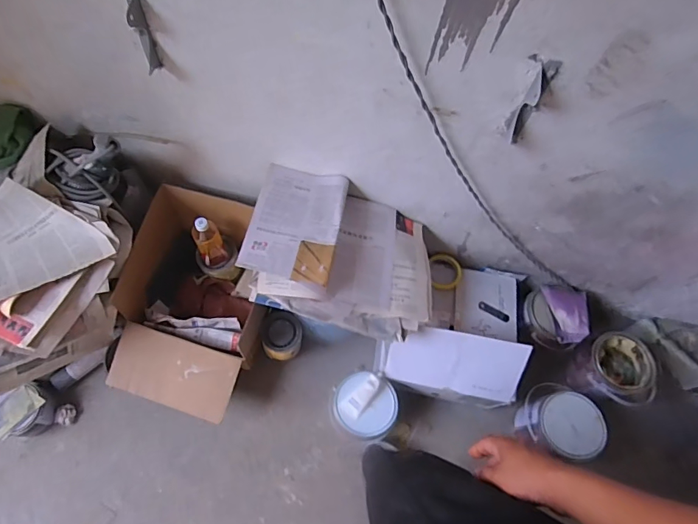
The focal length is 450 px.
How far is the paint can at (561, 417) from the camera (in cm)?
115.1
